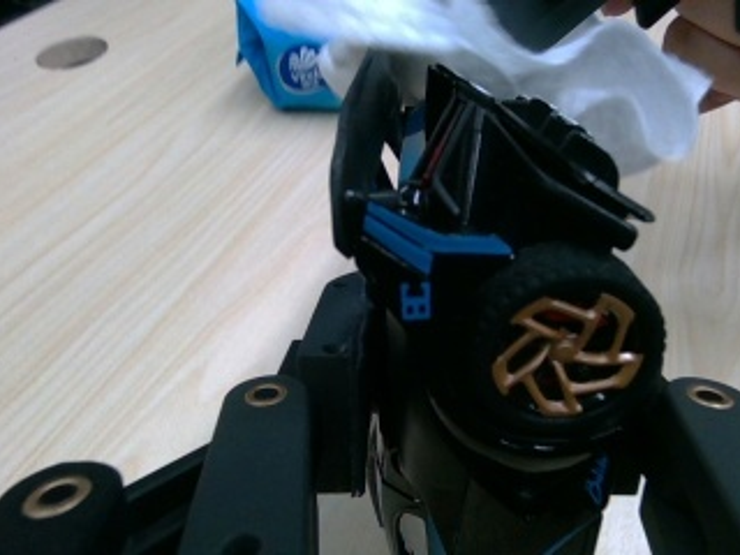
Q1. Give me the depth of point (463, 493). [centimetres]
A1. 7.4

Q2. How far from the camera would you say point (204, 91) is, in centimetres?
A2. 34.2

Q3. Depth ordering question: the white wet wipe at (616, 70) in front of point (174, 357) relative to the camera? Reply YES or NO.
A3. YES

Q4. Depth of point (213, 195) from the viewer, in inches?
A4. 10.8

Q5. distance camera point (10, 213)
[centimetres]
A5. 27.7

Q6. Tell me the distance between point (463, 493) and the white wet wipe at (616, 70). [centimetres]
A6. 8.2

